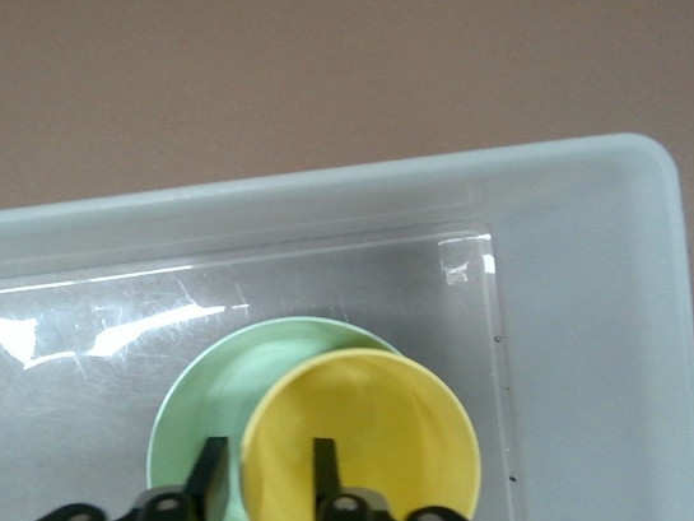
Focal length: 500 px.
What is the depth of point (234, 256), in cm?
23.5
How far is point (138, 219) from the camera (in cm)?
15.0
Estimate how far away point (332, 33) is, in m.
0.239
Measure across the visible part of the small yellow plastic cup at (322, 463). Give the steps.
Physical span ≈ 7.5 cm
Endpoints: (242, 493), (464, 411)
Span in the image = sqrt((464 - 242)^2 + (493 - 411)^2) = 237 px
